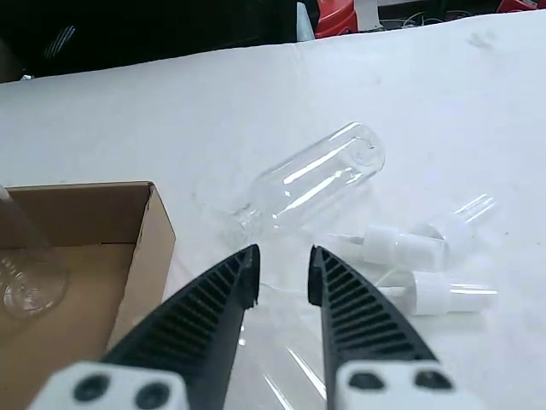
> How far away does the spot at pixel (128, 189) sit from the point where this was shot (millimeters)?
Roughly 269 millimeters
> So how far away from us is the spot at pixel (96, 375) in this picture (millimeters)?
Roughly 74 millimeters
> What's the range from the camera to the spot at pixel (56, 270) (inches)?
Roughly 12.2 inches
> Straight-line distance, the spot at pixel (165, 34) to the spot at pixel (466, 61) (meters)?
Roughly 0.393 meters
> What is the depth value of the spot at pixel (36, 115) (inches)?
Roughly 18.1 inches
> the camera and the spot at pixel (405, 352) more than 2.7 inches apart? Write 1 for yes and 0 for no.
1
